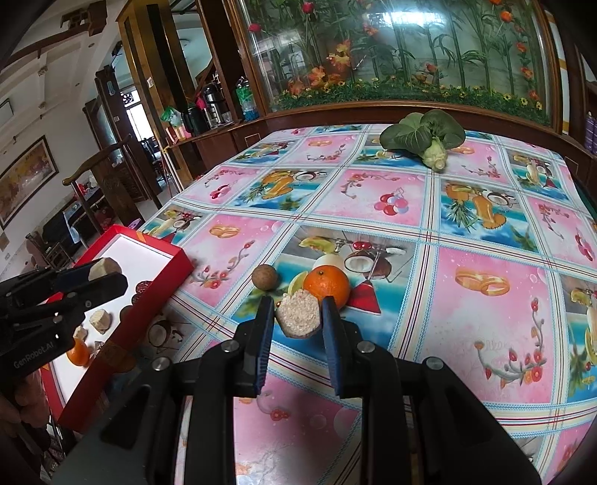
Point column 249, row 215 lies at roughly 298 millimeters from the camera.
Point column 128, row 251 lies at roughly 300 millimeters from the camera.
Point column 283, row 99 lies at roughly 1236 millimeters from the camera.
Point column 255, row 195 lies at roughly 344 millimeters from the camera.
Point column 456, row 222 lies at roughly 196 millimeters from the camera.
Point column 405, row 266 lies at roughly 175 millimeters from the camera.
